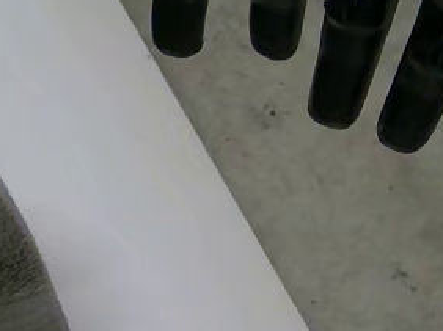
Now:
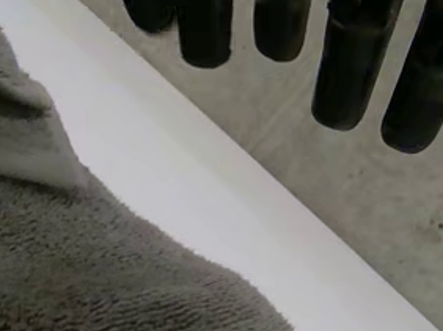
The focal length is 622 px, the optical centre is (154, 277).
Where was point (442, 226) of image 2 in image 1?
[273, 114]
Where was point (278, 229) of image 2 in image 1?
[101, 67]
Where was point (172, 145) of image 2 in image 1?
out of view
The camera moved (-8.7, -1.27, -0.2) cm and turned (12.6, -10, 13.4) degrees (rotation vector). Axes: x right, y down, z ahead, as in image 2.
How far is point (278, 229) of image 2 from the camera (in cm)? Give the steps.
Same point in image 1: (101, 67)
Lens distortion: small
With the camera's turn undone = (101, 67) rotated by (-12.6, 10, -13.4) degrees = (180, 215)
Disparity in x = 180 − 278 = -98 px
Pixels from centre = 180 − 154 = 26 px
Depth = (focal length × move right − pixels from centre × move ahead) / disparity = (622 × (-8.7) − 26 × (-0.2)) / (-98) = (-5411.4 − (-5.2)) / (-98) = -5406.2 / (-98) = 55.2 cm
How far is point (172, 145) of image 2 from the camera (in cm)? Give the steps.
Same point in image 1: out of view, so can't triangulate
Depth by eye ≈ 55.3 cm
